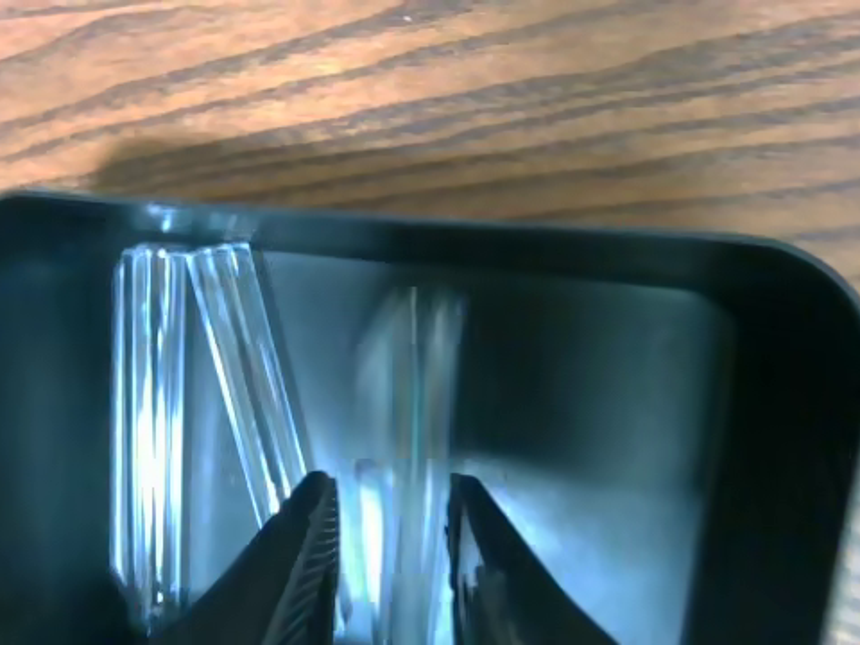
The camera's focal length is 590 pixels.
wrist-cam end effector alignment to the tray seen at (823, 448) (cm) = right: 8.0, up: 0.3
forward gap from the gripper tips along the gripper's pointing direction to the tray seen at (823, 448) (cm) = 1.2
